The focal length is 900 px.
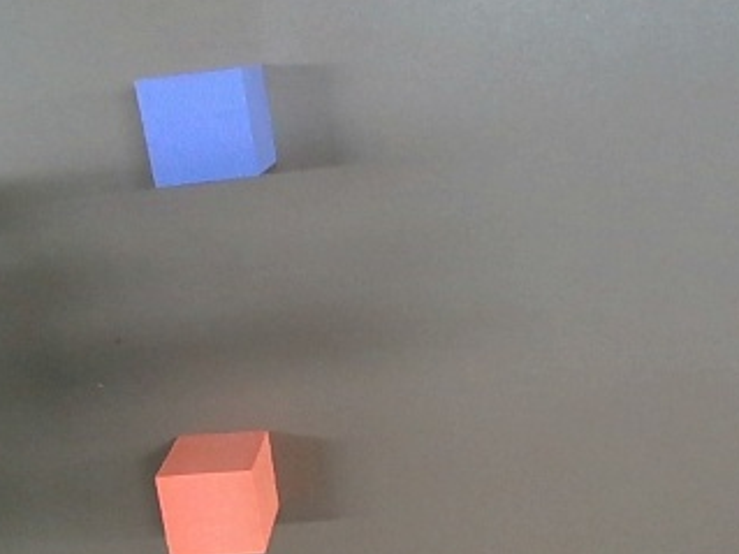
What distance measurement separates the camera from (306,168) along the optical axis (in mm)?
568

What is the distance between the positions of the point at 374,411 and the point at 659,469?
7.92 inches

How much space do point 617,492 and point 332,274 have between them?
0.25 m

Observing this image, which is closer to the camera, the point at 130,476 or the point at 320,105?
the point at 320,105

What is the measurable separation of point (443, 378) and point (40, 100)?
0.31m

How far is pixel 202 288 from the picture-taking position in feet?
1.95

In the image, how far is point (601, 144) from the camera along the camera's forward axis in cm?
54.8

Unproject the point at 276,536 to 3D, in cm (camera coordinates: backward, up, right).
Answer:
(-64.3, -18.5, -6.5)

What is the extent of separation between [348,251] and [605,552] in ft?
0.93

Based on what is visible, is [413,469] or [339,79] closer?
[339,79]

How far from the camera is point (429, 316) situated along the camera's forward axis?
1.929ft

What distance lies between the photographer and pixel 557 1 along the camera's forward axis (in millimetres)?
527

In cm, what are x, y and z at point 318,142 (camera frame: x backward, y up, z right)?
(-56.3, 8.3, -3.1)

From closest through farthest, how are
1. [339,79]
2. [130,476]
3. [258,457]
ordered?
1. [339,79]
2. [258,457]
3. [130,476]

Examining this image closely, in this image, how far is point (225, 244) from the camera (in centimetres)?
58.6

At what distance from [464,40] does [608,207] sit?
137 millimetres

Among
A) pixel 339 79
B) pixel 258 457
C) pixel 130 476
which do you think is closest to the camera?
pixel 339 79

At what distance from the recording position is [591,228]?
22.15 inches

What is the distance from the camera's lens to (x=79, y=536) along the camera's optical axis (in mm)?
655

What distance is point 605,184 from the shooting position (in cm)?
55.4

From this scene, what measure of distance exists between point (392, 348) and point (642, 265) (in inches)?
6.78

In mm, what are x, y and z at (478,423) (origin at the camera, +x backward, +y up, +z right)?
(-606, -99, 75)

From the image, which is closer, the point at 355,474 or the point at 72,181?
the point at 72,181
